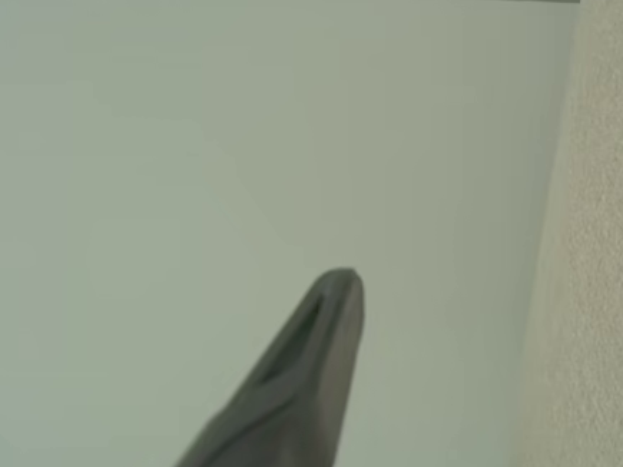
The surface at (249, 327) and the surface at (463, 139) differ in depth, and the closer of them is the surface at (463, 139).
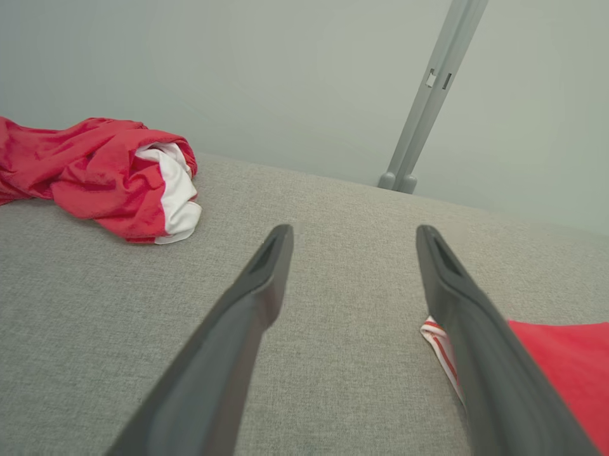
The surface at (242, 98) and the surface at (84, 201) differ in depth, and the closer of them is the surface at (84, 201).
